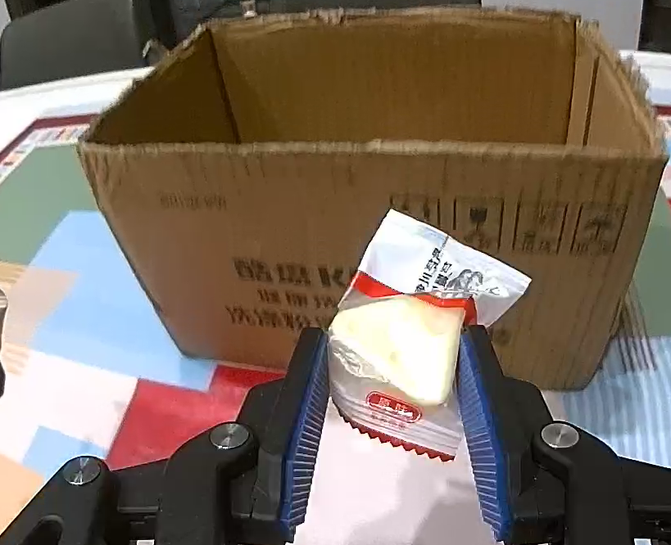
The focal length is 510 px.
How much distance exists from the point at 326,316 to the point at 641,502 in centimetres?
17.0

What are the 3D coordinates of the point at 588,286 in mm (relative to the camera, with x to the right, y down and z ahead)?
(96, 8, 176)

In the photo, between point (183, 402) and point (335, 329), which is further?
point (183, 402)

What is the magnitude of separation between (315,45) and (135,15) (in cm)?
64.6

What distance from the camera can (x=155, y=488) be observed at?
0.251 feet

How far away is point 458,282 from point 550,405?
14.7cm

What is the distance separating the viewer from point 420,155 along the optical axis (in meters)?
0.15

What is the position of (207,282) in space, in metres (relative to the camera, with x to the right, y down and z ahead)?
(-0.059, 0.006, 0.228)

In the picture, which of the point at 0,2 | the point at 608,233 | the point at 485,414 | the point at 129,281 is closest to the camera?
the point at 485,414

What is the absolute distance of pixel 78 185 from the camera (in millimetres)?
466

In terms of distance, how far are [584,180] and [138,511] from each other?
5.78 inches

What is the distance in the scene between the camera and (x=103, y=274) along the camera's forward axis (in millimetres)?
360

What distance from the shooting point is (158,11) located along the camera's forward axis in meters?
1.47

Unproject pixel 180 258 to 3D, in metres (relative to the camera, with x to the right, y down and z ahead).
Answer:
(-0.069, -0.005, 0.219)

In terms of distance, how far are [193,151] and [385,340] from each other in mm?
101

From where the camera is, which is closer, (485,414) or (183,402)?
(485,414)

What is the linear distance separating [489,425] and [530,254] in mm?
101

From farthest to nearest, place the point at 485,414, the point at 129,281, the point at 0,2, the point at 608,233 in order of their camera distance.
the point at 0,2
the point at 129,281
the point at 608,233
the point at 485,414

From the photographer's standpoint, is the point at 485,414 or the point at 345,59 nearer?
the point at 485,414

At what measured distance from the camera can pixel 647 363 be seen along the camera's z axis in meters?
0.24

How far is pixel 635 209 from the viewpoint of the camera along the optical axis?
0.14 m

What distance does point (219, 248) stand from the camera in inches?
8.16

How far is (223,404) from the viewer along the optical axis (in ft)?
0.89
